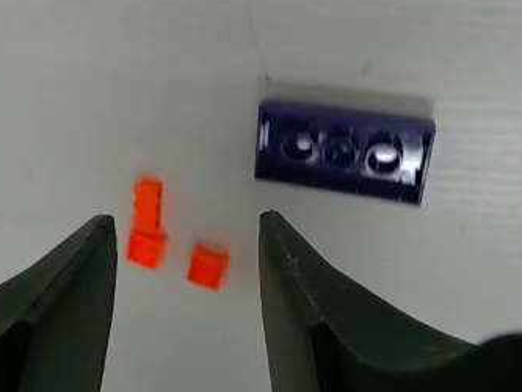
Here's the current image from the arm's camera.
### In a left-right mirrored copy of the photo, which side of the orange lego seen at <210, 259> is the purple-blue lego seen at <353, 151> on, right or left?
left

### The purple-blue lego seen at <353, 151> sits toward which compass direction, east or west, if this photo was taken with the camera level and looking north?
east

